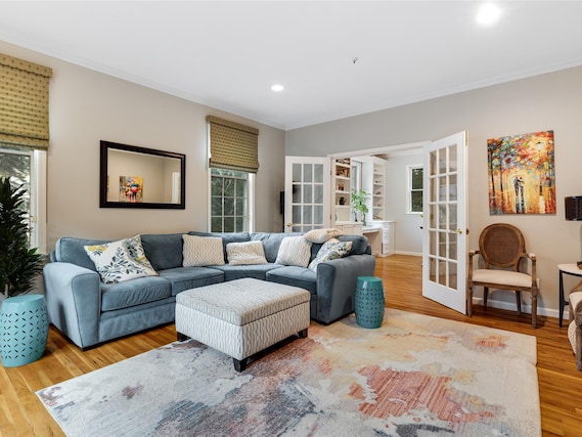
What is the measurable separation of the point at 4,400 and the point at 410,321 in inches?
120

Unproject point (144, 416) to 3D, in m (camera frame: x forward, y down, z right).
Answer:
(1.67, 1.03, -0.76)

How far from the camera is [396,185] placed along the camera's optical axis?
8.07 metres

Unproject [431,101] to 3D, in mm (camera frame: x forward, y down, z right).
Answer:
(4003, -1458, 1753)

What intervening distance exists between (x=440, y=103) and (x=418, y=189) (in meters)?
4.13

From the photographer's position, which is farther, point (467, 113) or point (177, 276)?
point (467, 113)

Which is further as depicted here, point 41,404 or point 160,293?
point 160,293

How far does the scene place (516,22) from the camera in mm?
2491

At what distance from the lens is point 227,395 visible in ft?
6.09

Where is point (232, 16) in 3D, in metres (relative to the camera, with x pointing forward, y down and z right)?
(2.45, -1.55, -0.45)

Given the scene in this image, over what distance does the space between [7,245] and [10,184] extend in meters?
0.60

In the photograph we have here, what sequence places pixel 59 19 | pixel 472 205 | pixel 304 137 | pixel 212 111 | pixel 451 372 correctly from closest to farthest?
1. pixel 451 372
2. pixel 59 19
3. pixel 472 205
4. pixel 212 111
5. pixel 304 137

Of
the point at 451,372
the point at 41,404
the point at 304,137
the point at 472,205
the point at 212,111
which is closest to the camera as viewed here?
the point at 41,404

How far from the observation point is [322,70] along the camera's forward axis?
3.37 meters

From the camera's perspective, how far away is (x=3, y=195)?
8.14ft

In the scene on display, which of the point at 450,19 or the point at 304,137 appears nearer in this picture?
the point at 450,19

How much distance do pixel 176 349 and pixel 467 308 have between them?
2.84 meters

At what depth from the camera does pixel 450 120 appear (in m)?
3.86

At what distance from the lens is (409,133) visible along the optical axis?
4202 millimetres

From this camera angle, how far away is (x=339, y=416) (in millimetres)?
1673

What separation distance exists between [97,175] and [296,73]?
236cm

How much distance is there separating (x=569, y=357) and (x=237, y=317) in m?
2.45

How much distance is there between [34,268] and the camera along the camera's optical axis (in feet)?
8.81
